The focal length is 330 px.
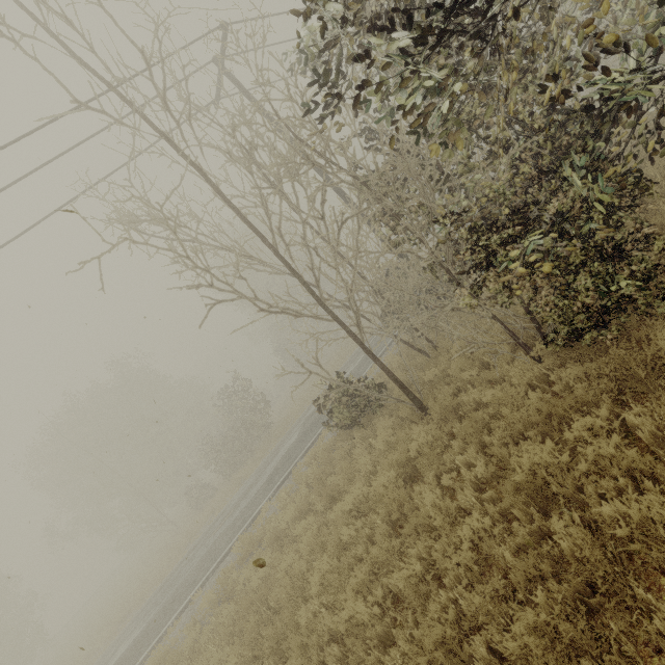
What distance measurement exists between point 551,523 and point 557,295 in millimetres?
2833

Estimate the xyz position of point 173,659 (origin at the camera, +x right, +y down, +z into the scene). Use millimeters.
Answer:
(-4002, 8200, 8344)

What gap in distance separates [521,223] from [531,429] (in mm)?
3185

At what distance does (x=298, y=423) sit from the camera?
781 inches

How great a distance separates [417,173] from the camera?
5.56 metres

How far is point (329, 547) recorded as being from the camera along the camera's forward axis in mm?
6445

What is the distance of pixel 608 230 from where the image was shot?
3881mm

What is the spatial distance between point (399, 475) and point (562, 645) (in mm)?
4225

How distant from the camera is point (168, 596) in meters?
13.6

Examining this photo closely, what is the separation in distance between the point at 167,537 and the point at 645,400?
1324 inches

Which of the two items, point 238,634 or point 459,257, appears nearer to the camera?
point 459,257

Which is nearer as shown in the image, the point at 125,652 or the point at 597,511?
the point at 597,511

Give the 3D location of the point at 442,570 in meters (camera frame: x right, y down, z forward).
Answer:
(1.51, 3.28, 4.57)

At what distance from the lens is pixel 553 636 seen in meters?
2.97

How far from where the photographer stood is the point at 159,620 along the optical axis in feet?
40.5

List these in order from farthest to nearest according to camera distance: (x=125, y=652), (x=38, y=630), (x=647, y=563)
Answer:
(x=38, y=630)
(x=125, y=652)
(x=647, y=563)

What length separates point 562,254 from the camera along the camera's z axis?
4.27 m

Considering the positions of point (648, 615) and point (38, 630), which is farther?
point (38, 630)

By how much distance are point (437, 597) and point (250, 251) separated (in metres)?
33.1

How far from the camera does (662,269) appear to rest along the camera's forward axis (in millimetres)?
4203

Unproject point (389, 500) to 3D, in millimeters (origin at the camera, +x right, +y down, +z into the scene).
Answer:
(1055, 3127, 6195)

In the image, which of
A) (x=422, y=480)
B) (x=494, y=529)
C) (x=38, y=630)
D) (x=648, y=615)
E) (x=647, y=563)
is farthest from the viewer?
(x=38, y=630)
